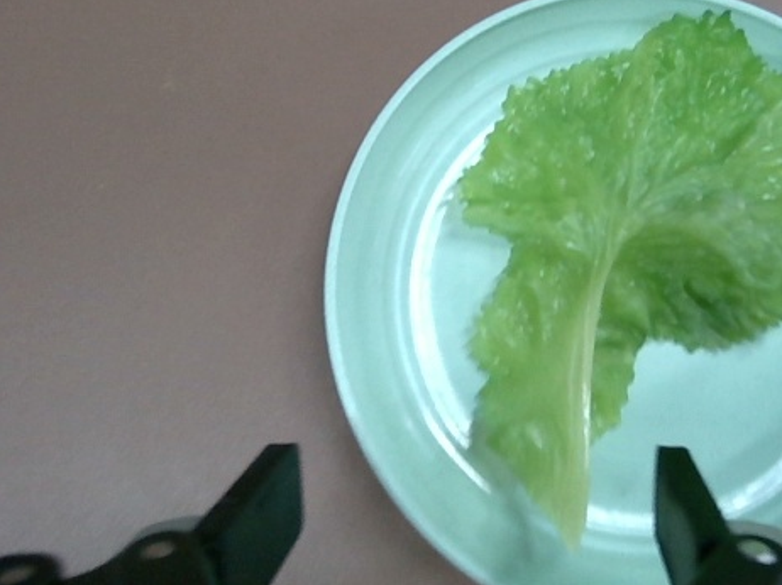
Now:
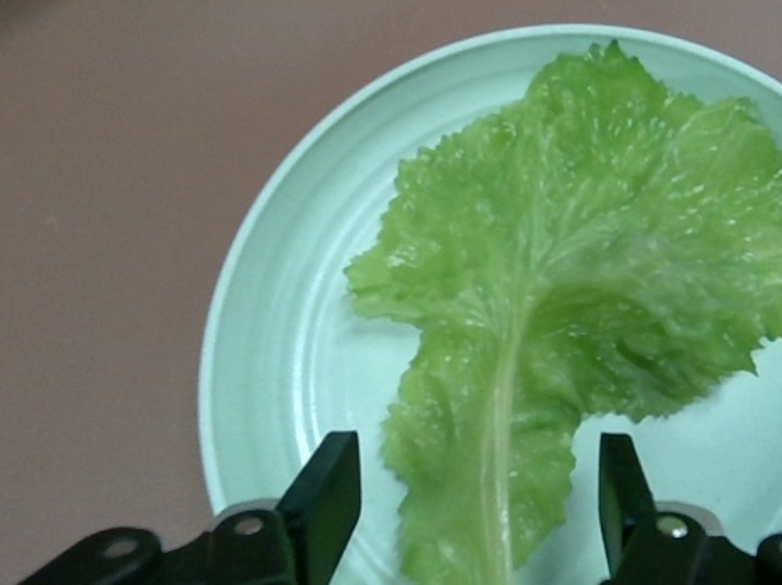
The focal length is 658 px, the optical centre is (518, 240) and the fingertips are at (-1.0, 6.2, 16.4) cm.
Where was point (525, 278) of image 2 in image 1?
[621, 213]
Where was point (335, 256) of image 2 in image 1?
[442, 164]
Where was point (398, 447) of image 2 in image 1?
[486, 342]
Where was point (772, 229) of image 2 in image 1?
out of view
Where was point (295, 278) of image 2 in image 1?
[405, 179]
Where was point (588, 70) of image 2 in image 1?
[697, 33]
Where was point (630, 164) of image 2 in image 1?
[718, 127]
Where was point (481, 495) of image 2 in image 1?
[568, 392]
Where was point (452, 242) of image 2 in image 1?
[551, 170]
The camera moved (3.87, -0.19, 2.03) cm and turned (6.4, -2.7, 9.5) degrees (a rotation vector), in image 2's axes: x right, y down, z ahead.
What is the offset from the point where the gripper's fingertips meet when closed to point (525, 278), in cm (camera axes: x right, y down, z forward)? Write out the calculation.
In image 1: (621, 213)
Lens distortion: small
Without the rotation = (621, 213) rotated by (-6.4, 2.7, -9.5) degrees = (653, 267)
Disparity in x = 653 − 525 = 128 px
Pixels from centre = 653 − 518 = 135 px
Depth = (focal length × move right − pixels from centre × move ahead) / disparity = (658 × 3.87 − 135 × 2.03) / 128 = (2546.46 − 274.05) / 128 = 2272.41 / 128 = 17.8 cm
Right of the camera = (x − centre x) × depth / focal length = (525 − 518) × 17.8 / 658 = 0.2 cm
Down from the camera = (y − centre y) × depth / focal length = (278 − 240) × 17.8 / 658 = 1.0 cm
Offset = (right, down, depth) − fingertips = (0.2, 1.0, 17.8) − (-1.0, 6.2, 16.4) = (1.2, -5.2, 1.4) cm
Is that point where the fingertips would close? no
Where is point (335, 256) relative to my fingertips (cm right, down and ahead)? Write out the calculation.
In image 1: (442, 164)
Lens distortion: small
Without the rotation = (442, 164) rotated by (-6.4, 2.7, -9.5) degrees = (468, 249)
Disparity in x = 468 − 335 = 133 px
Pixels from centre = 468 − 518 = -50 px
Depth = (focal length × move right − pixels from centre × move ahead) / disparity = (658 × 3.87 − (-50) × 2.03) / 133 = (2546.46 − (-101.5)) / 133 = 2647.96 / 133 = 19.9 cm
Right of the camera = (x − centre x) × depth / focal length = (335 − 518) × 19.9 / 658 = -5.5 cm
Down from the camera = (y − centre y) × depth / focal length = (256 − 240) × 19.9 / 658 = 0.5 cm
Offset = (right, down, depth) − fingertips = (-5.5, 0.5, 19.9) − (-1.0, 6.2, 16.4) = (-4.5, -5.7, 3.5) cm
Is that point where the fingertips would close? no
